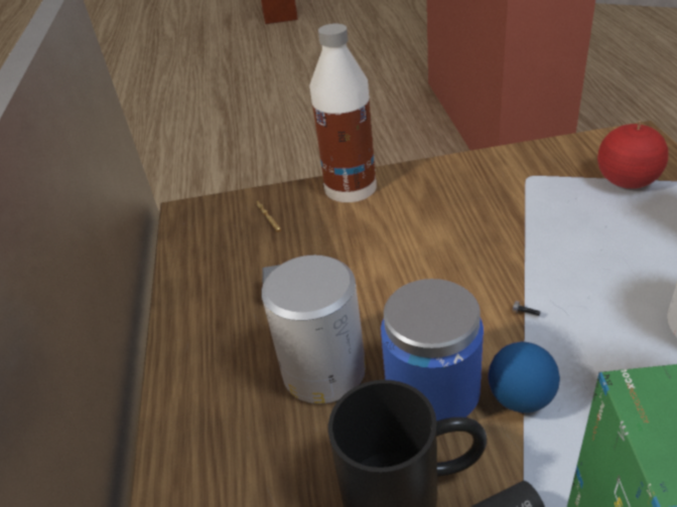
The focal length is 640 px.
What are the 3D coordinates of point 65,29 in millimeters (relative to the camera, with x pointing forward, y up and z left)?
(589, 201, 243)

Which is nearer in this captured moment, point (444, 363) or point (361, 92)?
point (444, 363)

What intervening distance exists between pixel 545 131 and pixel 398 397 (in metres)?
1.443

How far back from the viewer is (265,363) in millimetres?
590

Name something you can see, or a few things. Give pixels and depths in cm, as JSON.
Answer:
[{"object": "can", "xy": [315, 327], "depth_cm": 48.3}, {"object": "mug", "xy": [390, 440], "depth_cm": 48.8}, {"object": "ball", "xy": [524, 377], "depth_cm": 48.0}, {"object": "bottle", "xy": [343, 119], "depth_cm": 70.0}]

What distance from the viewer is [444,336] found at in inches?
17.98

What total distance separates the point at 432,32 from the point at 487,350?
1.859 m

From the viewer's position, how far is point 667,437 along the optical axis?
10.17 inches

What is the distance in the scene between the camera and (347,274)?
506mm

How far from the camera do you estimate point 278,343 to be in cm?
51.3

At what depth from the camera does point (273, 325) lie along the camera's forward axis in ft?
1.644

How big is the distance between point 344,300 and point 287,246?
0.797 ft

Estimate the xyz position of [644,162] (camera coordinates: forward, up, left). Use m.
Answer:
(0.684, 0.101, -0.337)

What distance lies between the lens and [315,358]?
0.505 m

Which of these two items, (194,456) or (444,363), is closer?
(444,363)

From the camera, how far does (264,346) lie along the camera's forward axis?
1.988 ft

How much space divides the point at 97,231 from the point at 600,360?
45.4 cm
